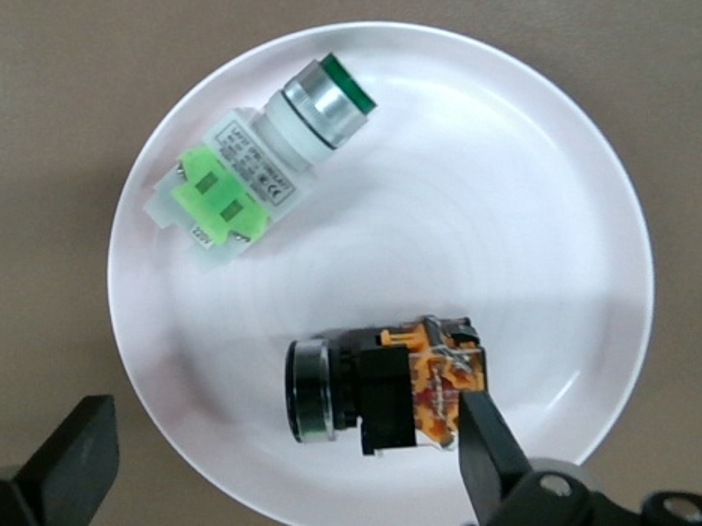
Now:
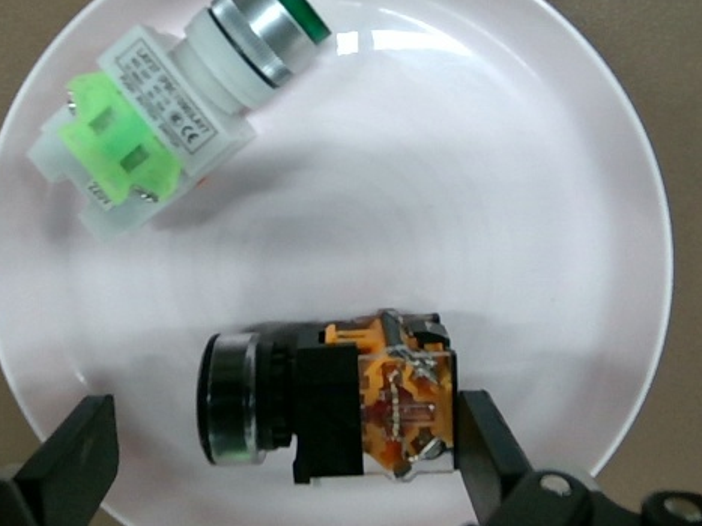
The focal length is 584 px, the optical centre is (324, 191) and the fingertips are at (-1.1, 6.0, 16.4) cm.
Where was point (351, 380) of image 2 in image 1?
[404, 373]
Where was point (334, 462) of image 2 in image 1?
[392, 437]
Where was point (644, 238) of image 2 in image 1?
[629, 252]
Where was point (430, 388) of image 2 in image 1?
[466, 377]
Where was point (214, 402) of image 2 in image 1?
[299, 393]
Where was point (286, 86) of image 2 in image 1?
[342, 146]
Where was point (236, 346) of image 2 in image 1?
[312, 350]
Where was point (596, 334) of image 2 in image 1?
[597, 325]
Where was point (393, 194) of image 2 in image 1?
[429, 223]
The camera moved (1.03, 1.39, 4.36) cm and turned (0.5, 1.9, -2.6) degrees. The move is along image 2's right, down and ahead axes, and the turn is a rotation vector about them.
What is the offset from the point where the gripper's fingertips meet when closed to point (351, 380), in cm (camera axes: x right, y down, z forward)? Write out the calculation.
Match in image 1: (404, 373)
Lens distortion: small
Without the rotation = (404, 373) rotated by (-0.5, -1.9, 2.6) degrees = (376, 381)
Disparity in x = 376 - 351 = 25 px
Pixels from centre = 376 - 324 = 52 px
Depth = (focal length * move right - pixels from centre * move ahead) / disparity = (584 * 1.03 - 52 * 4.36) / 25 = (601.52 - 226.72) / 25 = 374.8 / 25 = 15.0 cm
Right of the camera = (x - centre x) * depth / focal length = (351 - 324) * 15.0 / 584 = 0.7 cm
Down from the camera = (y - centre y) * depth / focal length = (380 - 191) * 15.0 / 584 = 4.9 cm
Offset = (right, down, depth) - fingertips = (0.7, 4.9, 15.0) - (-1.1, 6.0, 16.4) = (1.8, -1.1, -1.4) cm
Between the fingers? maybe
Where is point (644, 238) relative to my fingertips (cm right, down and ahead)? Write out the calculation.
Match in image 1: (629, 252)
Lens distortion: small
Without the rotation = (629, 252) rotated by (-0.5, -1.9, 2.6) degrees = (602, 269)
Disparity in x = 602 - 644 = -42 px
Pixels from centre = 602 - 324 = 278 px
Depth = (focal length * move right - pixels from centre * move ahead) / disparity = (584 * 1.03 - 278 * 4.36) / (-42) = (601.52 - 1212.08) / (-42) = -610.56 / (-42) = 14.5 cm
Right of the camera = (x - centre x) * depth / focal length = (644 - 324) * 14.5 / 584 = 7.9 cm
Down from the camera = (y - centre y) * depth / focal length = (238 - 191) * 14.5 / 584 = 1.2 cm
Offset = (right, down, depth) - fingertips = (7.9, 1.2, 14.5) - (-1.1, 6.0, 16.4) = (9.0, -4.8, -1.9) cm
Between the fingers? no
